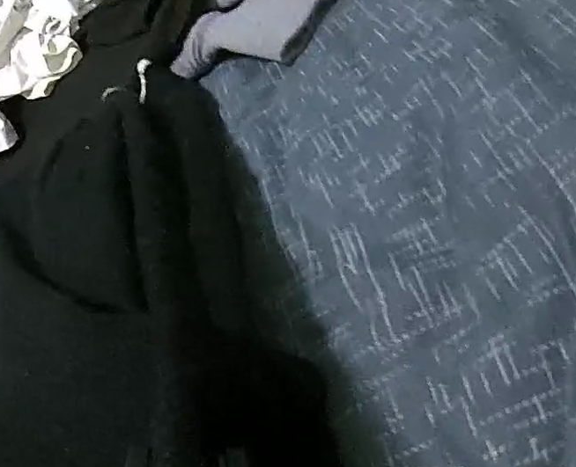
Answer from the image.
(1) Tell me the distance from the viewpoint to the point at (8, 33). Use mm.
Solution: 507 mm.
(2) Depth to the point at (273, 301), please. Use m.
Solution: 0.189 m.
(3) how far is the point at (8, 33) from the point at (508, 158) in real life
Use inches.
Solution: 21.3 in.
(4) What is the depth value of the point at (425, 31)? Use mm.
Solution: 209 mm.
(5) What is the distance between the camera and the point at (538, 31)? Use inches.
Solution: 6.8 in.
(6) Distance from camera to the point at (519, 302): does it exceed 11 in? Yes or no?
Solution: No.
